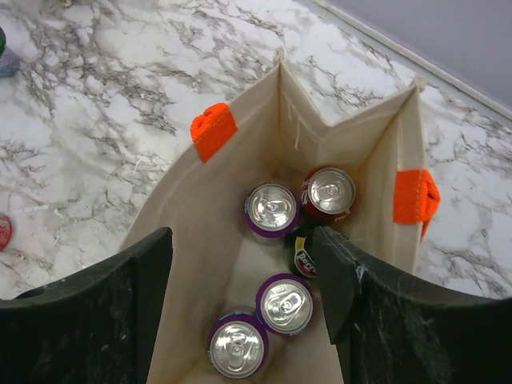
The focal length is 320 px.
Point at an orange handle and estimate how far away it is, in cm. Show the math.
Location: (417, 202)
Edge pixels: (393, 202), (438, 206)
Apparent span = sqrt((438 - 393)^2 + (206 - 202)^2) = 45 px
True span ≈ 3.1 cm
Distance from the camera = focal length * true span / apparent span = 320 * 3.1 / 45 = 22.0 cm
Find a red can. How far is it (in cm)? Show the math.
Location: (328, 190)
Edge pixels: (317, 219), (338, 168)
Apparent span = sqrt((338 - 317)^2 + (219 - 168)^2) = 55 px
True span ≈ 6.2 cm
Distance from the camera = focal length * true span / apparent span = 320 * 6.2 / 55 = 36.1 cm
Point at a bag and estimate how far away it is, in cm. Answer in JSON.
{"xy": [262, 138], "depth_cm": 32.1}
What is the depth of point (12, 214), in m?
0.46
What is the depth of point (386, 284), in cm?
7.9
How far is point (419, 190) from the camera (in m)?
0.21
